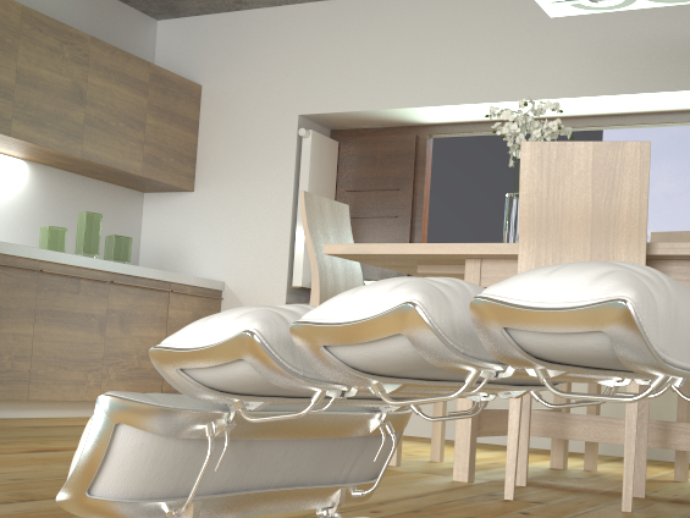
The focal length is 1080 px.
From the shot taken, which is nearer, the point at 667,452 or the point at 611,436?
the point at 611,436

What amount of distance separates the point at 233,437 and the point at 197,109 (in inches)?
223

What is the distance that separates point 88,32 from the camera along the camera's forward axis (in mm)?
6303

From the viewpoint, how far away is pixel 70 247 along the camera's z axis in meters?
6.17

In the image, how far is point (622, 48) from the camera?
549cm

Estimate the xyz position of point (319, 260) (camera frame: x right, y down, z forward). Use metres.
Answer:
(-0.10, 0.01, 4.18)

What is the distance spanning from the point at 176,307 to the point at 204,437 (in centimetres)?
501

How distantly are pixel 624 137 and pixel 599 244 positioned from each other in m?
2.95

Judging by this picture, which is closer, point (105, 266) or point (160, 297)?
point (105, 266)

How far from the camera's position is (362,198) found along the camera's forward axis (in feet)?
21.3

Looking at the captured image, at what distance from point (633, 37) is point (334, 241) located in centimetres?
213

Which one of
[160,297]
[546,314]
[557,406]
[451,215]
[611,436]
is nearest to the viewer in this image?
[546,314]

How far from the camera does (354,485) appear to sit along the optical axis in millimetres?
1357

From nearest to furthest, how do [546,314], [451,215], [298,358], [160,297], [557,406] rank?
[546,314]
[298,358]
[557,406]
[160,297]
[451,215]

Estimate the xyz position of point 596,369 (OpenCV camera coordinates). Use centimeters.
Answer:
(22, 10, 95)

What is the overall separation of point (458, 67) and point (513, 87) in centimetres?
34

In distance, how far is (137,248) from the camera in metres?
6.72

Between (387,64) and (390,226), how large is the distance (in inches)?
37.0

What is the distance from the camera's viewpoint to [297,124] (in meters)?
6.32

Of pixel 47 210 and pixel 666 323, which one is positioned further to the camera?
pixel 47 210

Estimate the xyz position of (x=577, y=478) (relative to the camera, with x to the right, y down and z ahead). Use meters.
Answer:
(0.83, 0.79, 3.89)

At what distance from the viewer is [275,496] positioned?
1.22 m

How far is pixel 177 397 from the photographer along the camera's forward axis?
1077 mm
